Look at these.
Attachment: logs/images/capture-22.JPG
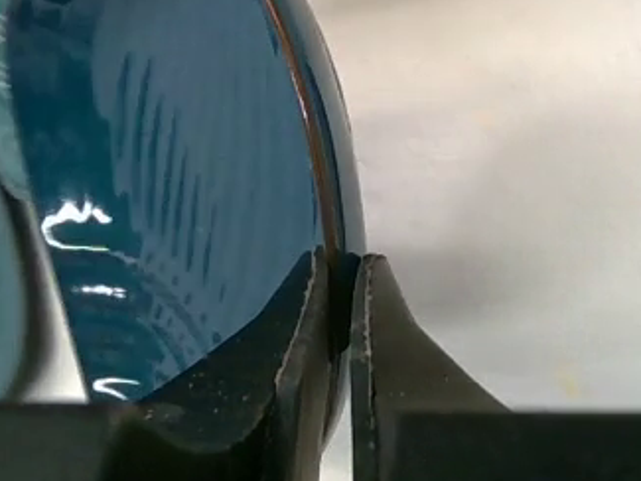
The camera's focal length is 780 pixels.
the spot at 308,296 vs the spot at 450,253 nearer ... the spot at 308,296
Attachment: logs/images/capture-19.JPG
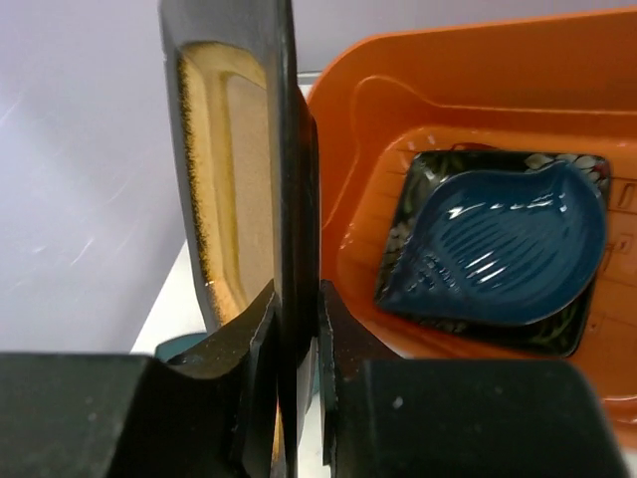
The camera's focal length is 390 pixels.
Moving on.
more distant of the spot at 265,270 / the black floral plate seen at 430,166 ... the black floral plate seen at 430,166
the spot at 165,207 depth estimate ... 75.7 centimetres
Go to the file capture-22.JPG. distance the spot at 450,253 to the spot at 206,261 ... 12.2 centimetres
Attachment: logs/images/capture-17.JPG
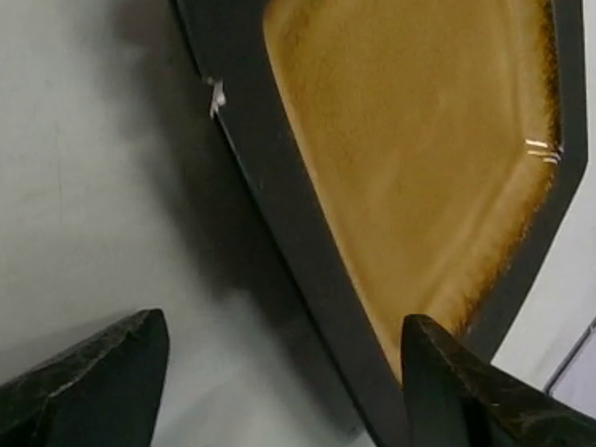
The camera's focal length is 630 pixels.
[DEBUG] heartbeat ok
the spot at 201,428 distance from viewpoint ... 17.0 centimetres
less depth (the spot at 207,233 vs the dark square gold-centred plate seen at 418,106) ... the spot at 207,233
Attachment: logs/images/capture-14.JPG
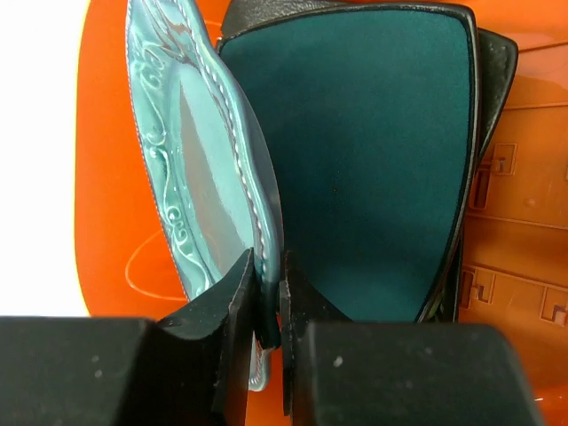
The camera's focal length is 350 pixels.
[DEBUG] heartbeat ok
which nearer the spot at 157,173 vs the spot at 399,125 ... the spot at 399,125
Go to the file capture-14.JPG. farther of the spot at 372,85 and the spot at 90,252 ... the spot at 90,252
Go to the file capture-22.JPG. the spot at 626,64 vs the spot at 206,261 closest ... the spot at 206,261
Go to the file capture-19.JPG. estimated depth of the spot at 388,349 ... 8.5 centimetres
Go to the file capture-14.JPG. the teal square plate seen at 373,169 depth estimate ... 17.8 centimetres
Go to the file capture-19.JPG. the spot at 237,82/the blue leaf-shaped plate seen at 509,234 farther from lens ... the blue leaf-shaped plate seen at 509,234
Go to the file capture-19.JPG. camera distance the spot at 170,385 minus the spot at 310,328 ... -8.9 centimetres
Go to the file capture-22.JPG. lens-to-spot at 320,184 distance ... 13.7 centimetres
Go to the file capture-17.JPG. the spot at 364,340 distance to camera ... 18.2 centimetres
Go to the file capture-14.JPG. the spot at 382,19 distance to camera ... 15.9 centimetres
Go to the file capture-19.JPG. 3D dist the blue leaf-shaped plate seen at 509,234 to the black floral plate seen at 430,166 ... 11.7 centimetres
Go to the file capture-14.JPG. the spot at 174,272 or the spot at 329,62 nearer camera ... the spot at 329,62
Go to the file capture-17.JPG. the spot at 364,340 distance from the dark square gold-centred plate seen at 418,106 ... 8.6 centimetres
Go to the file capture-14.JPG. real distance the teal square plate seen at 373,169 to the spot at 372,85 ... 4.1 centimetres
